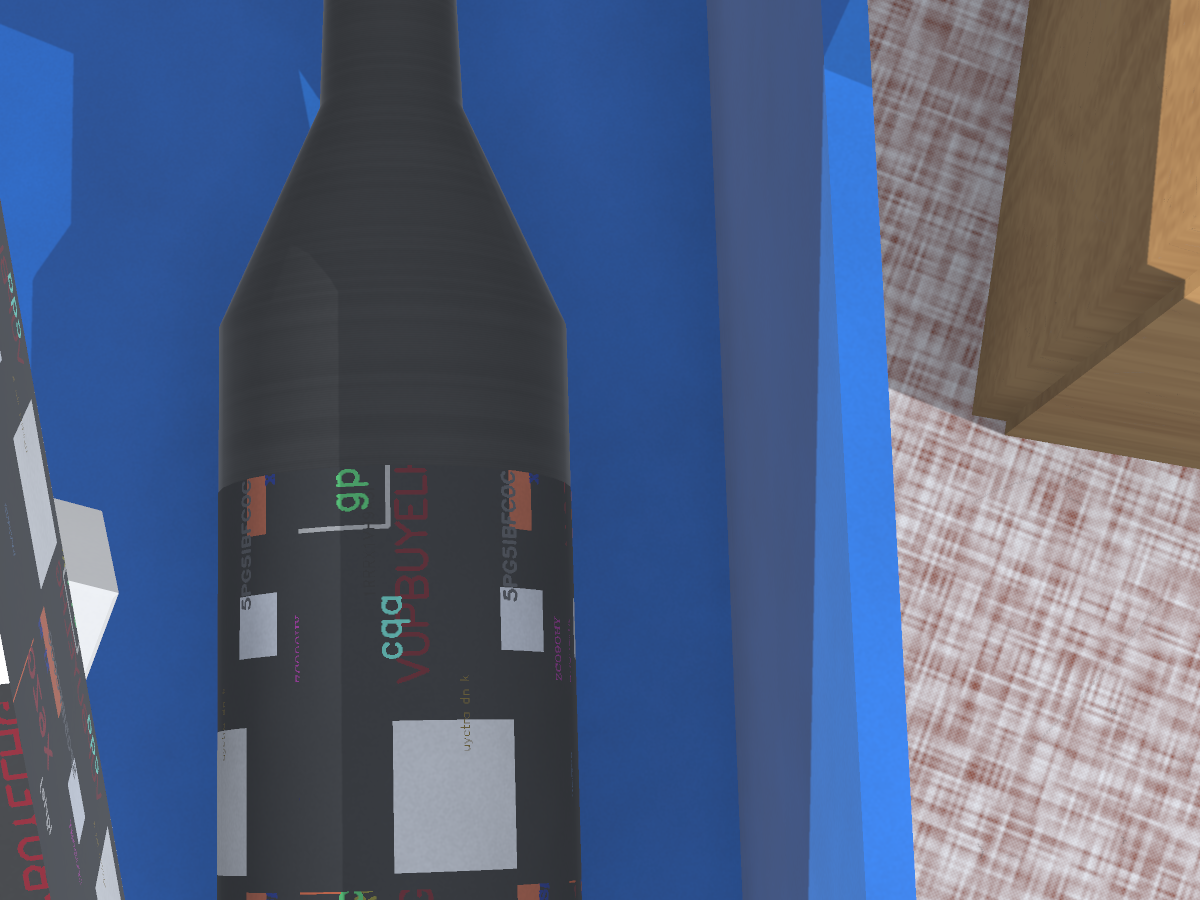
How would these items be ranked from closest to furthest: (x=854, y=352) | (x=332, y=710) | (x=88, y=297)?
1. (x=854, y=352)
2. (x=332, y=710)
3. (x=88, y=297)

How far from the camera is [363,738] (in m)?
0.400

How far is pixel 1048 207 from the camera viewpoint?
1.483 ft

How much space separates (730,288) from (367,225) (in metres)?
0.091

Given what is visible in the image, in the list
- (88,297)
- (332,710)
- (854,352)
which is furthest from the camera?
(88,297)

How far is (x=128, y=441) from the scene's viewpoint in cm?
48.5

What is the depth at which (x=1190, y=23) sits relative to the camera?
36.1cm

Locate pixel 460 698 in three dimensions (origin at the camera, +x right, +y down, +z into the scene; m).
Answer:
(-0.027, 0.049, 0.405)

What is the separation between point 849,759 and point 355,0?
21.7cm

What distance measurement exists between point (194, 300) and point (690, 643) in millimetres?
143

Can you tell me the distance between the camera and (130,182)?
0.496m

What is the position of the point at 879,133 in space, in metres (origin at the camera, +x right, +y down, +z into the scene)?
(0.069, -0.078, 0.510)

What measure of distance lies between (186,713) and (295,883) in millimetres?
86

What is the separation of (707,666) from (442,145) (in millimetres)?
136

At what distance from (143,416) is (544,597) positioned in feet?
0.398

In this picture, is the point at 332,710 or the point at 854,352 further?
the point at 332,710

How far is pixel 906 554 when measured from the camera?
1.613 ft

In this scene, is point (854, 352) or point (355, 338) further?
point (355, 338)

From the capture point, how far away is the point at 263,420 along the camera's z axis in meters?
0.420

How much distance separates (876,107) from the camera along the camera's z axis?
0.511 metres

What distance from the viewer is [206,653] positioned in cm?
47.7

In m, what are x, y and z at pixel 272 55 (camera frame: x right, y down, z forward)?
(-0.080, -0.096, 0.503)
